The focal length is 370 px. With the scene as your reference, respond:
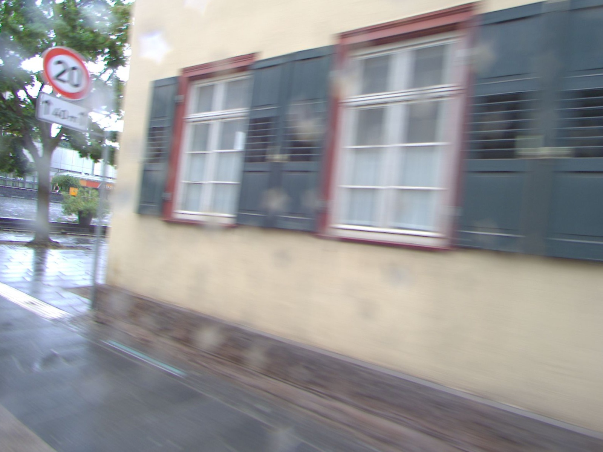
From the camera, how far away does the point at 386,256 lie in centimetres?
277

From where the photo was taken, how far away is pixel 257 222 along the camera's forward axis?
3.33 metres

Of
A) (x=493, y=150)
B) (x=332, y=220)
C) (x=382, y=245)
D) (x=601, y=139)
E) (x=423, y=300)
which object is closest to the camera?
(x=601, y=139)

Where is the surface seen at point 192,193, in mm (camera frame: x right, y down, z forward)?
(-1194, -342, 4075)

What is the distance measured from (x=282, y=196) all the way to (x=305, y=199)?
0.22 meters

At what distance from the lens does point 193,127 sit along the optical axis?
4.22 metres

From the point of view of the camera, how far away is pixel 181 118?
162 inches

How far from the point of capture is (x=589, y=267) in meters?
2.14

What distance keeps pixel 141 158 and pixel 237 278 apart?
2.02m

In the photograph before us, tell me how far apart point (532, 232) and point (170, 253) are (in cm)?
330

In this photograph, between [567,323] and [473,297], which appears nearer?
[567,323]

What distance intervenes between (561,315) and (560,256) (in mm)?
337

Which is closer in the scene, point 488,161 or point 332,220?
point 488,161

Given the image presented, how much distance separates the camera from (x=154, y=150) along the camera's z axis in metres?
4.16

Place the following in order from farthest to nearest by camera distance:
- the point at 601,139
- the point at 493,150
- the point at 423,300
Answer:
the point at 423,300, the point at 493,150, the point at 601,139

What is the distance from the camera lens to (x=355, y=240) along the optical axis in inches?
115

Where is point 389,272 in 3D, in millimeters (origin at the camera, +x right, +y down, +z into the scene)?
(641, 327, 2727)

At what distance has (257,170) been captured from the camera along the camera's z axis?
11.1 feet

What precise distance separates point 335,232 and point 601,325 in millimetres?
1787

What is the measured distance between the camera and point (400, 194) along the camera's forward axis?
114 inches

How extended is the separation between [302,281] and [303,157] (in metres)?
1.00

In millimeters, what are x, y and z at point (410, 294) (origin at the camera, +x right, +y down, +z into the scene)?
(768, 463, 2613)

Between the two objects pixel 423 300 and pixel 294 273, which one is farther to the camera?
pixel 294 273
